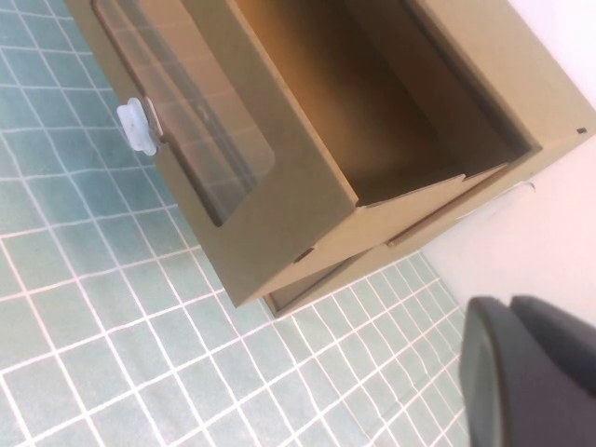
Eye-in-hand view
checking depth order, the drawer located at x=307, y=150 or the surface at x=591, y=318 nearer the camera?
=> the drawer located at x=307, y=150
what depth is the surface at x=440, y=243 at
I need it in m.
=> 0.870 metres
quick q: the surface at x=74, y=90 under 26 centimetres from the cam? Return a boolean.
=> false
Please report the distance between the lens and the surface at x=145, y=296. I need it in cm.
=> 48.5 centimetres
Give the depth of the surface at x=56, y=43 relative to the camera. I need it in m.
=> 0.583 metres
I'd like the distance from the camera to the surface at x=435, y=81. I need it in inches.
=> 23.6 inches
